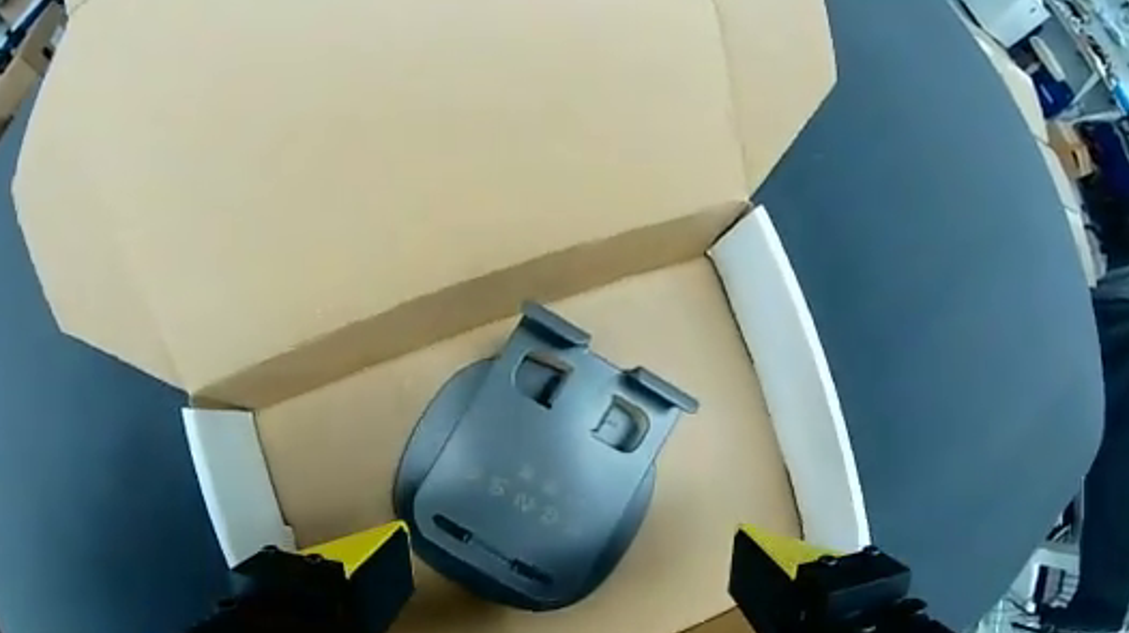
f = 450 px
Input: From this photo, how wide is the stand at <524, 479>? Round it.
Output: 8 cm
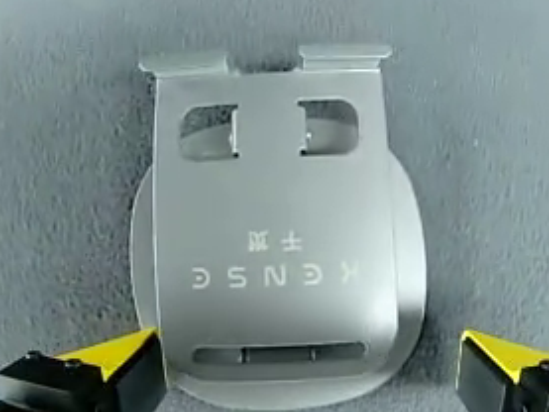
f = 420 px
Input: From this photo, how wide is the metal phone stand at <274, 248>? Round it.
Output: 8 cm
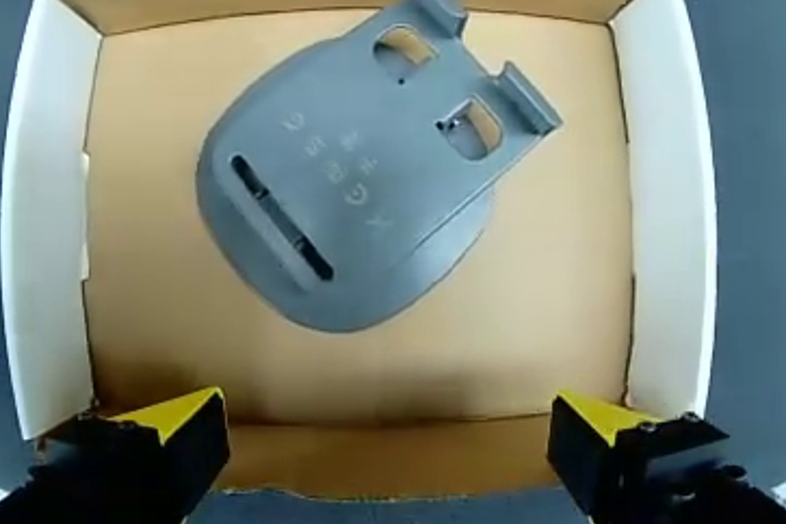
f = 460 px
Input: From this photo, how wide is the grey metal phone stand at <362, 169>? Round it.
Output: 9 cm
